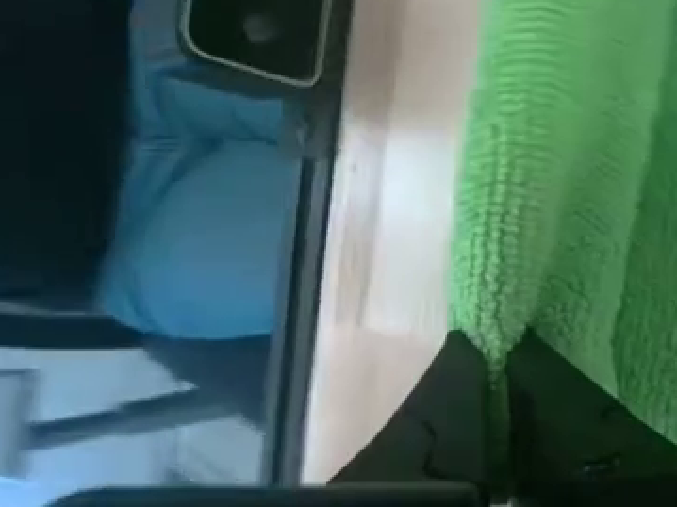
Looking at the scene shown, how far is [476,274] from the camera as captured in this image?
0.10m

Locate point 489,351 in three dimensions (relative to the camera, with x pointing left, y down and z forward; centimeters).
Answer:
(-2.3, 1.5, 9.2)

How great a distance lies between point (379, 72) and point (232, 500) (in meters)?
0.16

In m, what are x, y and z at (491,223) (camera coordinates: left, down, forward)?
(-0.026, -0.005, 0.099)

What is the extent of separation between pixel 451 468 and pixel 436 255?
0.10 m

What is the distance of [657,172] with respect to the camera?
0.13 metres

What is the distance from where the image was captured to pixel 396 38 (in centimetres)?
17.4

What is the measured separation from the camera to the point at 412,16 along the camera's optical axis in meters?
0.17

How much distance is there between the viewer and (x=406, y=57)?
0.17m

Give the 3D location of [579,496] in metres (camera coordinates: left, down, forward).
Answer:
(-0.023, 0.024, 0.057)

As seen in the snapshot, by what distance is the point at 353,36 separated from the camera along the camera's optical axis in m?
0.19

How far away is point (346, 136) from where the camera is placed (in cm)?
18.7

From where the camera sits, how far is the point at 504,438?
0.08 meters

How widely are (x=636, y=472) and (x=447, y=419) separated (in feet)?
0.07

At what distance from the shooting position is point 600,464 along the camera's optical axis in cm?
5.8
